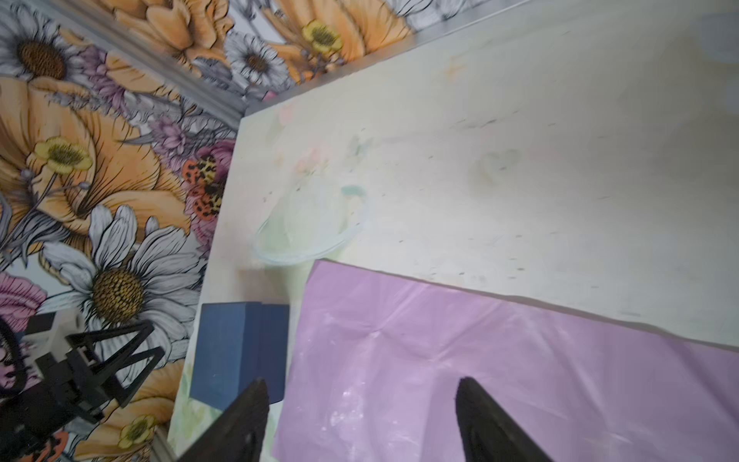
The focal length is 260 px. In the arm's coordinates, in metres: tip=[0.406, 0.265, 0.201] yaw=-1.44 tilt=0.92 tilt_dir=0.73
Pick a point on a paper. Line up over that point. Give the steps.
Paper: pixel (499, 380)
Spot straight below the gripper: (480, 345)
Gap right in the image ~ 0.013 m
Gap up in the image ~ -0.026 m
Image right, in the arm's axes = (cos(yaw), sin(yaw)) = (cos(-1.44), sin(-1.44)) = (0.130, -0.991)
Image up, in the arm's axes = (-sin(yaw), cos(yaw)) = (0.991, 0.130)
Move = gap right * image right + gap up * image up = 0.013 * (0.130, -0.991) + (-0.026) * (0.991, 0.130) = (-0.024, -0.016) m
Goal = tip + move = (0.406, 0.265) + (-0.024, -0.016) = (0.382, 0.249) m
Length of the move = sqrt((-0.024)**2 + (-0.016)**2) = 0.029 m
Lined up before moving (within 0.02 m)? 0.029 >= 0.02, so no
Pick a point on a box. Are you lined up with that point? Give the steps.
Box: pixel (235, 352)
Spot straight below the gripper: (480, 345)
Gap right in the image ~ -0.284 m
Gap up in the image ~ -0.015 m
Image right, in the arm's axes = (cos(yaw), sin(yaw)) = (cos(-1.44), sin(-1.44)) = (0.130, -0.991)
Image up, in the arm's axes = (-sin(yaw), cos(yaw)) = (0.991, 0.130)
Move = gap right * image right + gap up * image up = -0.284 * (0.130, -0.991) + (-0.015) * (0.991, 0.130) = (-0.052, 0.279) m
Goal = tip + move = (0.406, 0.265) + (-0.052, 0.279) = (0.354, 0.544) m
Length of the move = sqrt((-0.052)**2 + 0.279**2) = 0.284 m
Lined up (within 0.02 m)? 0.284 >= 0.02, so no
